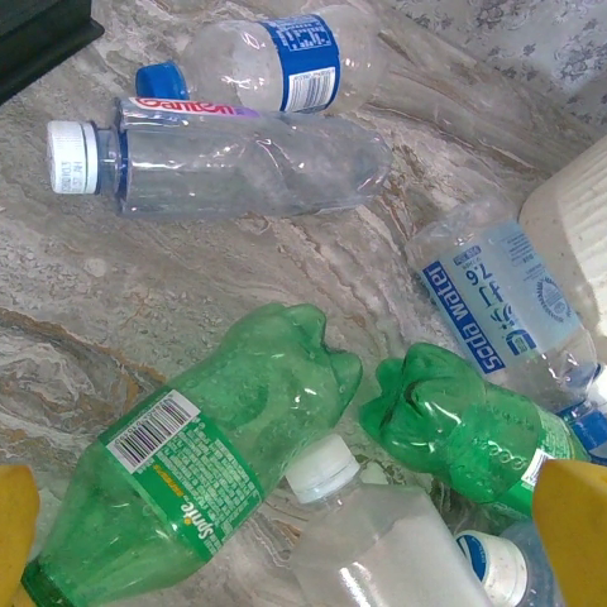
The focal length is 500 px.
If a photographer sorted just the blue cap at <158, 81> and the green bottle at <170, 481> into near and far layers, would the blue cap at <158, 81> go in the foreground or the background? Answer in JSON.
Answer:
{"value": "the background"}
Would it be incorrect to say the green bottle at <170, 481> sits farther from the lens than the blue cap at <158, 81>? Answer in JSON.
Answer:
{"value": "yes"}
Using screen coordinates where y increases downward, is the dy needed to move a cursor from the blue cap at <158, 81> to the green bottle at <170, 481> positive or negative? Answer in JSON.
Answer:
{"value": "positive"}
